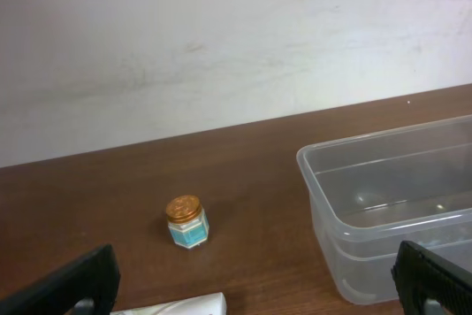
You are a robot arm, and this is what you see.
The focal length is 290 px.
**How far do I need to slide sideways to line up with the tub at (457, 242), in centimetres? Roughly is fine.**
Right by 15 cm.

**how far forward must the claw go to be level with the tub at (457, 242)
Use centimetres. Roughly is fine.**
9 cm.

